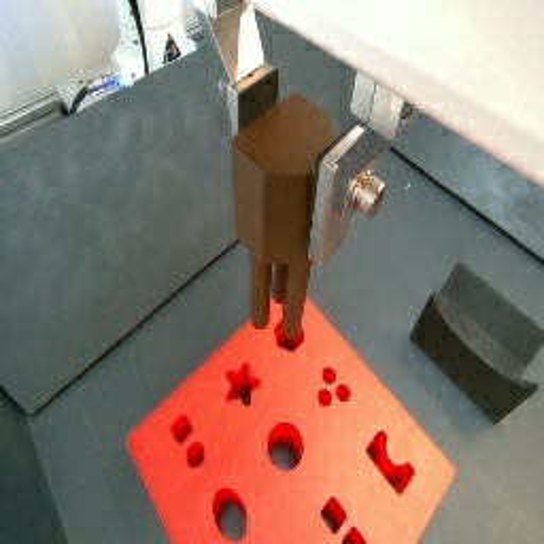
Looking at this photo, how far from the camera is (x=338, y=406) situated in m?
0.347

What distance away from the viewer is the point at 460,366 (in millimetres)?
392

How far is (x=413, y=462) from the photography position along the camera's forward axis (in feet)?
1.055

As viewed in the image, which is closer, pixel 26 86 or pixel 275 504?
pixel 275 504

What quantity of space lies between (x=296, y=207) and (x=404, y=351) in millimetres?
355

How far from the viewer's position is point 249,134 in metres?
0.136

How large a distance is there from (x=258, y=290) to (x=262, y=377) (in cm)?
19.5

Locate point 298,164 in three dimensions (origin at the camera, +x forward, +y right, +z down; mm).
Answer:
(128, 13, -32)

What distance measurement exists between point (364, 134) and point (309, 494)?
0.271m

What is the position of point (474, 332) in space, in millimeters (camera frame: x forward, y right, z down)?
(437, 277, 58)

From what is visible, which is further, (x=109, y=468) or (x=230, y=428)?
(x=109, y=468)

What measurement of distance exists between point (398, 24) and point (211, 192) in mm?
435

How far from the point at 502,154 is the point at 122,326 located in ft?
1.455

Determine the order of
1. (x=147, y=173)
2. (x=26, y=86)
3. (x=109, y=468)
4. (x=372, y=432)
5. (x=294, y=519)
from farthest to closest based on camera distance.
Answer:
(x=26, y=86), (x=147, y=173), (x=109, y=468), (x=372, y=432), (x=294, y=519)

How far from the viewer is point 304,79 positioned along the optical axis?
53.5 cm

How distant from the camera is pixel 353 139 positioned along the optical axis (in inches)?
4.56

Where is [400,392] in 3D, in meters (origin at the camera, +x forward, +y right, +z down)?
(0.407, 0.166, 0.108)

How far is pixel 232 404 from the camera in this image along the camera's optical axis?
1.141 ft

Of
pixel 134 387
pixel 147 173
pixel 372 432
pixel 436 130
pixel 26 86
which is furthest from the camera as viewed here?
pixel 26 86

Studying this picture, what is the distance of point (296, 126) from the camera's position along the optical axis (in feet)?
0.463

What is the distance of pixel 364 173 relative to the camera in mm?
113

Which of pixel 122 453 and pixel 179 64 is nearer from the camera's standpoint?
pixel 122 453

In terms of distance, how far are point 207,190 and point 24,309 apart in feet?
0.825
